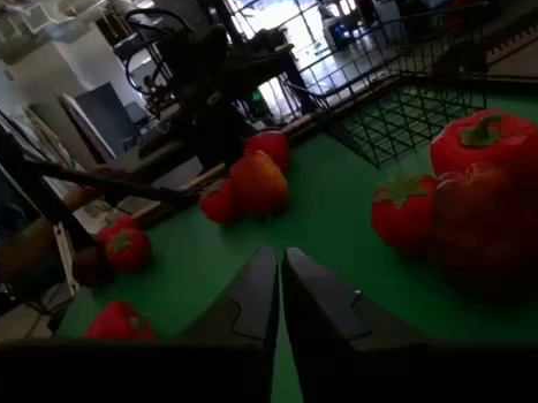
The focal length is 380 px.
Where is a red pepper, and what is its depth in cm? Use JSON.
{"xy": [119, 324], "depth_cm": 38.4}
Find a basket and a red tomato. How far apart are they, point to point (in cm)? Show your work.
Basket: at (406, 104), depth: about 58.9 cm
Red tomato: at (402, 199), depth: about 29.7 cm
Difference across the image: about 19.7 cm
Depth difference = 58.9 - 29.7 = 29.2 cm
Distance = sqrt(difference across the image^2 + depth difference^2) = sqrt(19.7^2 + 29.2^2) = 35.2 cm
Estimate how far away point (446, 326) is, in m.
0.251
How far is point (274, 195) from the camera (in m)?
0.506
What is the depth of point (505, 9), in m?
3.797
